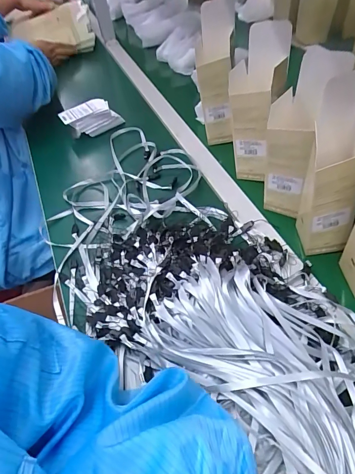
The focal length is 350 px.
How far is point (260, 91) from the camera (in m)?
0.53
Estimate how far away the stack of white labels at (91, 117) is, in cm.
78.2
